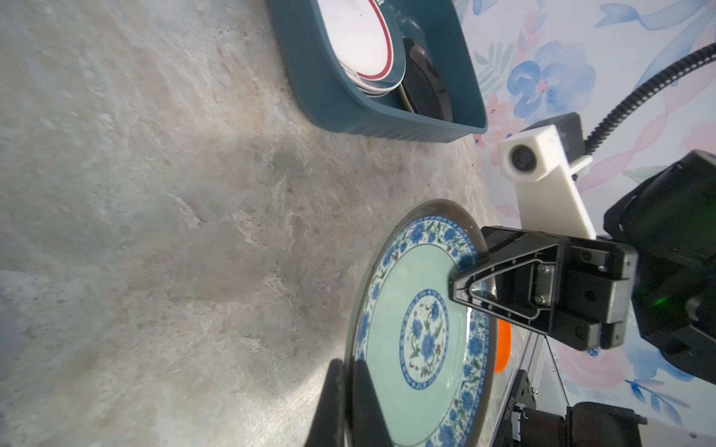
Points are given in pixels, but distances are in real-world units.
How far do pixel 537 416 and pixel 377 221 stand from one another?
390mm

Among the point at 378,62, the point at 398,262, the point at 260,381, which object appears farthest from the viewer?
the point at 378,62

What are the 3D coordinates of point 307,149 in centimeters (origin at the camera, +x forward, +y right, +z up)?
(24.4, -4.4, 7.1)

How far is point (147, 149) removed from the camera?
0.158 m

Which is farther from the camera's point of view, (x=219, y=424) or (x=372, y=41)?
(x=372, y=41)

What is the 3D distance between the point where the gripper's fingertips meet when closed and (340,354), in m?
0.138

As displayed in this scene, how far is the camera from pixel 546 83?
511mm

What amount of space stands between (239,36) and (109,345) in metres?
0.233

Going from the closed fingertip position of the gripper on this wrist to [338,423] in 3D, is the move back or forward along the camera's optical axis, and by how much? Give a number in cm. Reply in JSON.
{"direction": "back", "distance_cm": 3.1}

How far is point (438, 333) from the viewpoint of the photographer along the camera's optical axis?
0.163 metres

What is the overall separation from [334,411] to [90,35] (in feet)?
0.761

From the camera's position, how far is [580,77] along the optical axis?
1.570 ft

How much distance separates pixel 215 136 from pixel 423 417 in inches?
8.82

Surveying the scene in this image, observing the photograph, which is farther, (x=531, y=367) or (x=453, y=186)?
(x=531, y=367)

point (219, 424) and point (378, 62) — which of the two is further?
point (378, 62)

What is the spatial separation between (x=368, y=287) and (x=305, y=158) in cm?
17.1

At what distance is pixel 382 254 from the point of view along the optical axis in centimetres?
10.9

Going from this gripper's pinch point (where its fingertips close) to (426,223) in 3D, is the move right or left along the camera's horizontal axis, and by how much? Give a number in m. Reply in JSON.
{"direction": "right", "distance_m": 0.042}

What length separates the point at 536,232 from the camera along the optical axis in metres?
0.187

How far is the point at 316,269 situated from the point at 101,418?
14.5 cm

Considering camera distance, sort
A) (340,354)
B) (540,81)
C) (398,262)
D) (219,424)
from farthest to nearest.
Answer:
1. (540,81)
2. (340,354)
3. (219,424)
4. (398,262)

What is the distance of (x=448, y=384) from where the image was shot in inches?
6.55

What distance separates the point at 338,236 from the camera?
0.814ft

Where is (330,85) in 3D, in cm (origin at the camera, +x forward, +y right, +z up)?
(20.0, -1.8, 10.6)

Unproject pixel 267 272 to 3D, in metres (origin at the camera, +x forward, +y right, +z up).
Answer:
(0.193, -0.066, -0.032)

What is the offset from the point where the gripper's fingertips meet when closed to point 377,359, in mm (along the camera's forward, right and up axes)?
(27, 12, -10)

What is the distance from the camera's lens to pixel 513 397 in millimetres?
425
